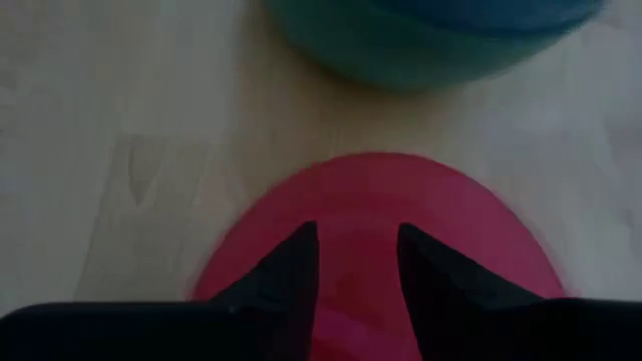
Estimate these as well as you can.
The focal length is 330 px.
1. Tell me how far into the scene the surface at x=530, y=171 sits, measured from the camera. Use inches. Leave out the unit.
6.9
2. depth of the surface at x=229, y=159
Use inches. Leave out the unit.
5.7
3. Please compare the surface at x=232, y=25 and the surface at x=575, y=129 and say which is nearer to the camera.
surface at x=232, y=25
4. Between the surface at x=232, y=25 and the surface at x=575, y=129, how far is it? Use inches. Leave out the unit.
8.1
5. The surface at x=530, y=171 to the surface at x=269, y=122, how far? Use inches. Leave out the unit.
5.6
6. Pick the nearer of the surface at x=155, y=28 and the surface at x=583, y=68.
surface at x=155, y=28
